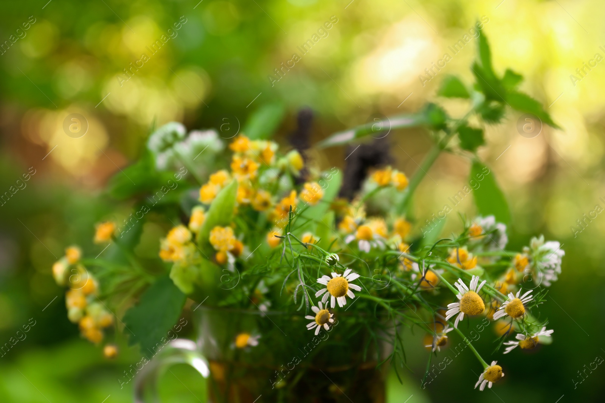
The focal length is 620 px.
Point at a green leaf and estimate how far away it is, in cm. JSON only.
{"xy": [390, 124], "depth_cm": 32.6}
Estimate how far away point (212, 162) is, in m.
0.34
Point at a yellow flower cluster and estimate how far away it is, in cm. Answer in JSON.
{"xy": [81, 295], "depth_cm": 30.8}
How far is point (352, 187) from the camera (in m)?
0.39
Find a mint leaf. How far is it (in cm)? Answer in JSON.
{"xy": [154, 315], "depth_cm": 28.7}
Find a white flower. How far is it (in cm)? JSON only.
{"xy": [545, 260], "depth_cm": 26.5}
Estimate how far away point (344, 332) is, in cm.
28.5
